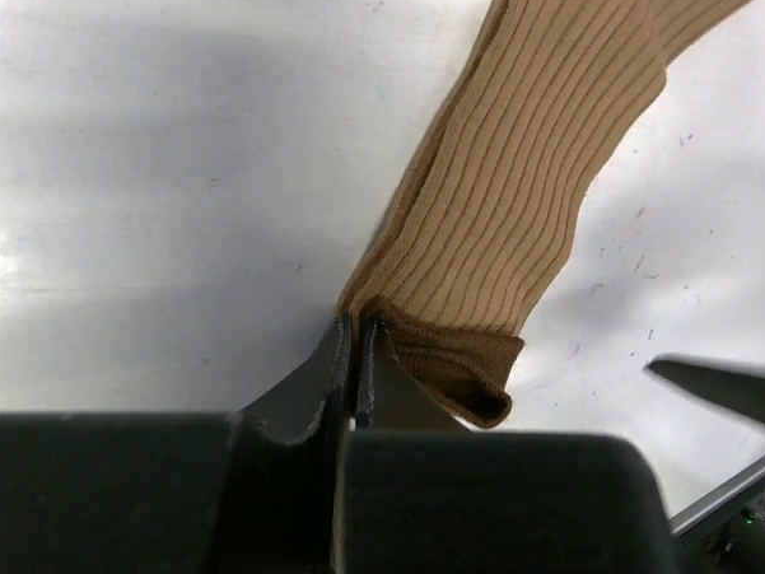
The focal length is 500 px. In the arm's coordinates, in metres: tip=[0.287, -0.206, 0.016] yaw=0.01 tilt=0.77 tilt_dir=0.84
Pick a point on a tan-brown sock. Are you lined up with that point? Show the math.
Tan-brown sock: pixel (578, 42)
Going straight down, the gripper lands at: (349, 320)
Gap right in the picture ≈ 0.081 m
Gap up in the picture ≈ 0.083 m
Picture right, in the arm's axes = (cos(yaw), sin(yaw)) = (cos(0.01), sin(0.01)) = (1.000, 0.010)
Picture up, in the arm's axes = (-sin(yaw), cos(yaw)) = (-0.010, 1.000)
Move = gap right × picture right + gap up × picture up = 0.081 × (1.000, 0.010) + 0.083 × (-0.010, 1.000) = (0.080, 0.084) m
Target = tip + move = (0.287, -0.206) + (0.080, 0.084) = (0.367, -0.122) m
Distance to move = √(0.080² + 0.084²) = 0.116 m
Lined up (within 0.02 m)? 0.116 ≥ 0.02, so no
